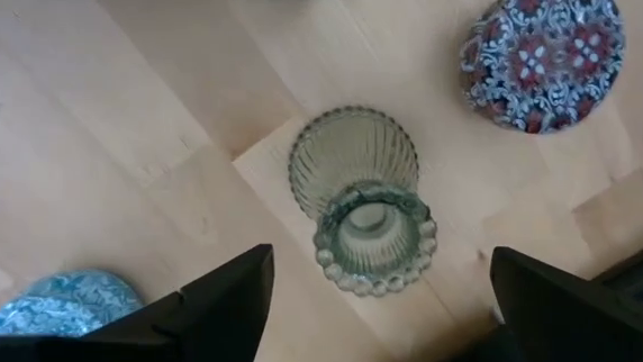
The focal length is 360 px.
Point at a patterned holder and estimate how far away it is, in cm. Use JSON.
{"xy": [542, 50], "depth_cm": 14.4}
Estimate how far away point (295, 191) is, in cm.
19.8
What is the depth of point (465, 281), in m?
0.227
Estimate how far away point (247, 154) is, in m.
0.191
